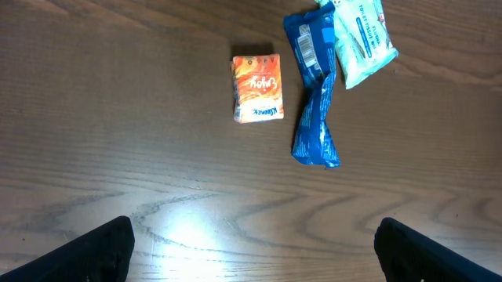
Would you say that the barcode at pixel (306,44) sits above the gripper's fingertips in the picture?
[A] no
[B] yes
B
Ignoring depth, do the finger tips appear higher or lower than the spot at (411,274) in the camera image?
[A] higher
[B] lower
A
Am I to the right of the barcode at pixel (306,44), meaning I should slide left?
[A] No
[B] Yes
A
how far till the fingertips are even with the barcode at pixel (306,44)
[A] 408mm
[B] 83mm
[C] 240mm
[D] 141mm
C
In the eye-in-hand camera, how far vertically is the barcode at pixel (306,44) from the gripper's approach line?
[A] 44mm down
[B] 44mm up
B
